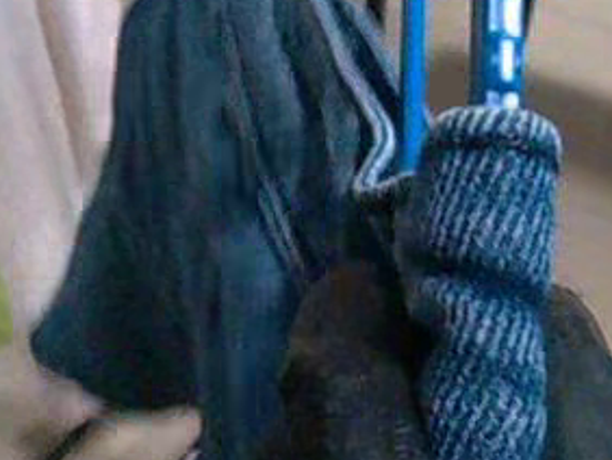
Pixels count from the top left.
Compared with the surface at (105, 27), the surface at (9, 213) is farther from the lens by 100mm.
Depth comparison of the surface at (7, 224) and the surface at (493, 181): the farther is the surface at (7, 224).
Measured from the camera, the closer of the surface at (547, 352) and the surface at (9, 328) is the surface at (547, 352).
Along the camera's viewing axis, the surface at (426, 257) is 70mm out.
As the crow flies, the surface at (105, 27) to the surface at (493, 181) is 583mm.
